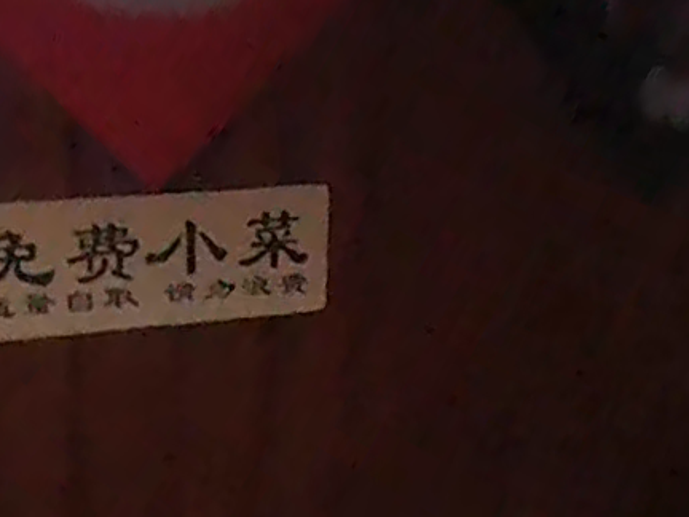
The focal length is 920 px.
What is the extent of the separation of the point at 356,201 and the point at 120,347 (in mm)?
192

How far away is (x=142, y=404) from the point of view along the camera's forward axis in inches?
25.71

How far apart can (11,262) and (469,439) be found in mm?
408

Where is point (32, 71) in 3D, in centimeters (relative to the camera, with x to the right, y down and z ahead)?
(-17.6, -10.6, 51.1)

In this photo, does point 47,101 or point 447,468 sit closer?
point 47,101

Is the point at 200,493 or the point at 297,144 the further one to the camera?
the point at 200,493

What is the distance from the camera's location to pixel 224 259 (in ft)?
1.937

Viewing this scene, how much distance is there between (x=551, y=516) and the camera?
79.2 centimetres

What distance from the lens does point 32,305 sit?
1.841ft

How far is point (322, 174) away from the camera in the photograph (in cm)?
64.5

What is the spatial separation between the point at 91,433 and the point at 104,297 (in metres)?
0.125

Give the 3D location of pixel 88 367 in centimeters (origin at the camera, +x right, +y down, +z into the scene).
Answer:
(-17.0, 7.3, 60.4)

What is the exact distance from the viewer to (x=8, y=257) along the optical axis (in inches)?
21.40

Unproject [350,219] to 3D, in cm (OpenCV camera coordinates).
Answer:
(0.4, -2.9, 67.1)

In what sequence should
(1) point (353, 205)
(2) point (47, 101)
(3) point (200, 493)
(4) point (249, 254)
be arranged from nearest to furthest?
(2) point (47, 101)
(4) point (249, 254)
(1) point (353, 205)
(3) point (200, 493)

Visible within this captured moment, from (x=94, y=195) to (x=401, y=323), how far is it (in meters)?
0.279

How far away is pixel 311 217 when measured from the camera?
602mm

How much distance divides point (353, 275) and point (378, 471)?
20.6 centimetres

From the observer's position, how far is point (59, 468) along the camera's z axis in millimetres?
648

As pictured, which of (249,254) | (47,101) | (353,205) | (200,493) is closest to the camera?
(47,101)

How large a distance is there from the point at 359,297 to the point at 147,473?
8.34 inches

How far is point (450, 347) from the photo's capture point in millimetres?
718

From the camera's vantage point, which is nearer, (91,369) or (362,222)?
(91,369)
